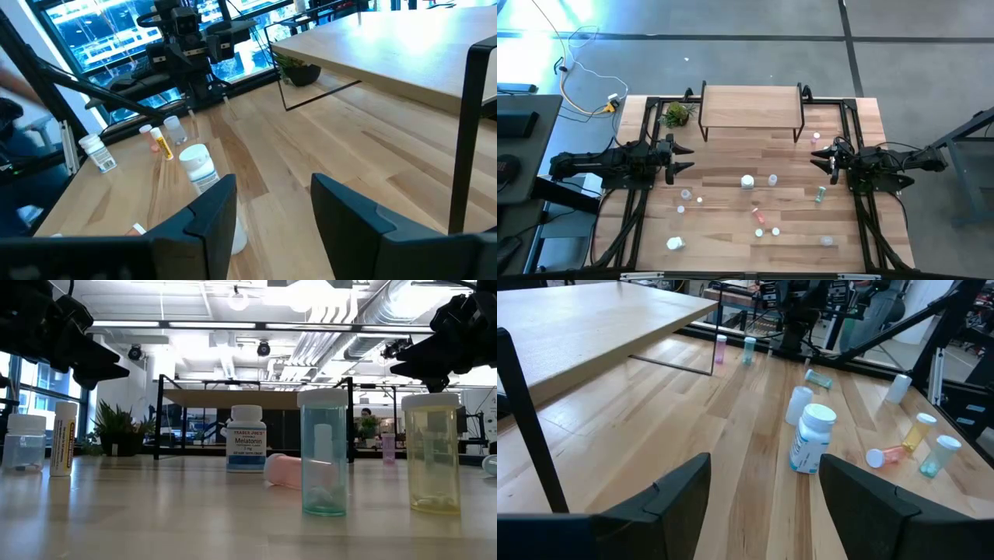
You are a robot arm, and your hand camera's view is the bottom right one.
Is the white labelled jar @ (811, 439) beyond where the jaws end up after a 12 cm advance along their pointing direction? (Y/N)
Y

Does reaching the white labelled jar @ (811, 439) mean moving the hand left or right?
right

